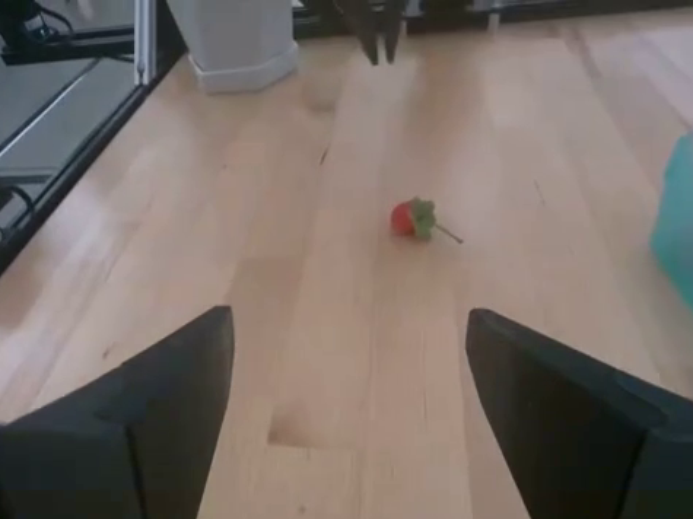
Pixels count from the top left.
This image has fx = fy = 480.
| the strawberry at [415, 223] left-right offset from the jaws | 0.060 meters to the right |
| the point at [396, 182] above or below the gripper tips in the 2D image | above |
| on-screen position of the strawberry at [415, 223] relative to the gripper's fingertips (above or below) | above |
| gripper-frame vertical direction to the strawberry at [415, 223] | down |
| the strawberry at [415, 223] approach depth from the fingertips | 0.213 meters |
